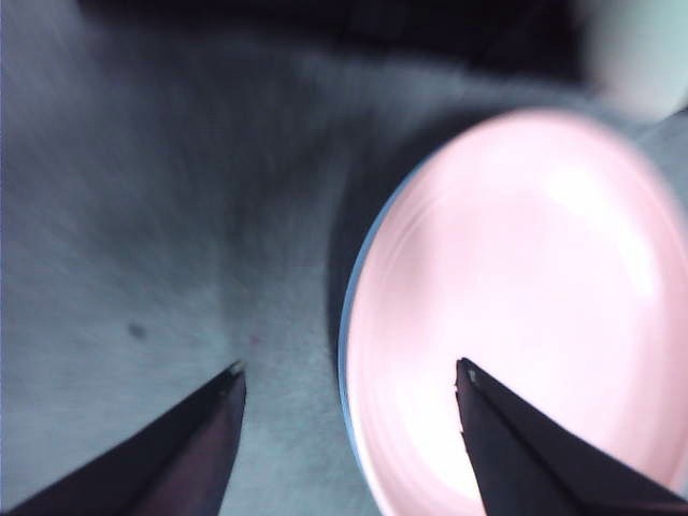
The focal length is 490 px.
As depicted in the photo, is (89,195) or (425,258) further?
(425,258)

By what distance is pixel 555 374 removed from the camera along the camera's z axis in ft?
0.804

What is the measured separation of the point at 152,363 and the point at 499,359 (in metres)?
0.154

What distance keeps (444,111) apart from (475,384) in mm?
158

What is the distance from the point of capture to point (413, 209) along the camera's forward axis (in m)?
0.206

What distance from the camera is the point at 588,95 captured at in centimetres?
26.0

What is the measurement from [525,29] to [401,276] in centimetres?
11.3

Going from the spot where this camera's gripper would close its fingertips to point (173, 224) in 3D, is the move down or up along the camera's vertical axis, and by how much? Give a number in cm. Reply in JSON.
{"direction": "up", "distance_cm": 4.3}

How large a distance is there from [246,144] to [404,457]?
14.6cm

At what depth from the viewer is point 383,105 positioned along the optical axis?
218 millimetres

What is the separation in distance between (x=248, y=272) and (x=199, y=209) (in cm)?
3.1

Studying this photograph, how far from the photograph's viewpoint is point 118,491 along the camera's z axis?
72 millimetres

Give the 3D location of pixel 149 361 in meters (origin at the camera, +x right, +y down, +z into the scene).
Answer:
(-0.075, 0.038, 0.182)

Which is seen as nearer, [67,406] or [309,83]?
[67,406]

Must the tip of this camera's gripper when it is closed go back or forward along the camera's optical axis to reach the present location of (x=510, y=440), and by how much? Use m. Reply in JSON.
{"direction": "back", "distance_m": 0.036}

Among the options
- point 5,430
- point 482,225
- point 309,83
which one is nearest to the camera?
point 5,430

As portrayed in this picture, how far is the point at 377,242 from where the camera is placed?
0.194 meters

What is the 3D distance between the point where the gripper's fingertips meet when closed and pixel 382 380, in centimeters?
8.4

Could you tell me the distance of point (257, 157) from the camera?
0.649 feet

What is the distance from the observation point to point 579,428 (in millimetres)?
249

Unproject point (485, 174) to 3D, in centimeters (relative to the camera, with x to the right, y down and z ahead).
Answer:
(6.1, -3.9, 22.6)

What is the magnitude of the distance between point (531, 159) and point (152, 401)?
0.637 ft

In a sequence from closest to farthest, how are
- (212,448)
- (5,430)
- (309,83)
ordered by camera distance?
1. (212,448)
2. (5,430)
3. (309,83)

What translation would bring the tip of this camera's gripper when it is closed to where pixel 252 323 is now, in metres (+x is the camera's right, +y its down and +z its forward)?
(-0.041, -0.004, 0.073)

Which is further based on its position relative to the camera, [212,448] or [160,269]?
[160,269]

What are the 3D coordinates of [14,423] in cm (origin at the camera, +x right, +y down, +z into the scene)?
(-11.5, 5.6, 16.7)

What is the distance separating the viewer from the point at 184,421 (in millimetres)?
92
